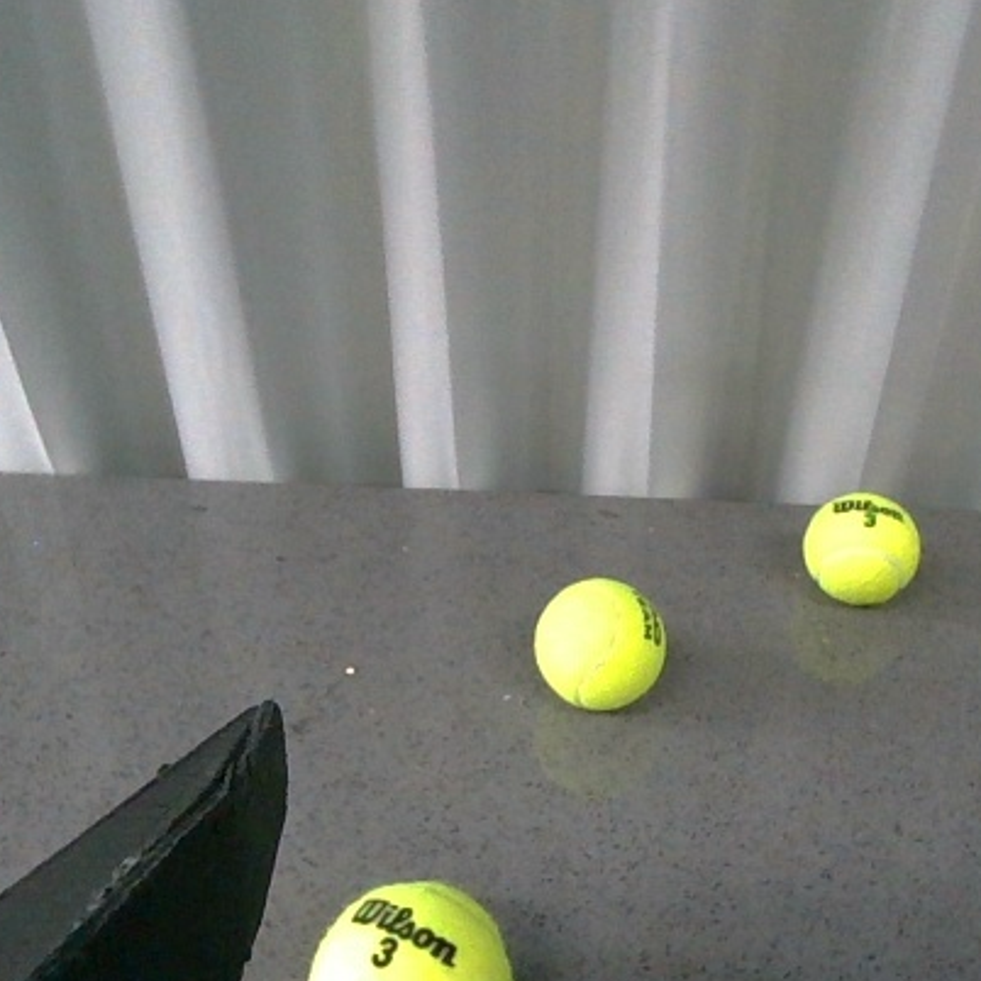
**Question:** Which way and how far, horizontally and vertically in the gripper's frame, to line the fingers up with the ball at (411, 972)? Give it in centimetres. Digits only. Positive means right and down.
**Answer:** -6.4, 20.0

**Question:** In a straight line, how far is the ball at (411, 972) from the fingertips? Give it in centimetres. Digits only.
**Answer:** 24.1

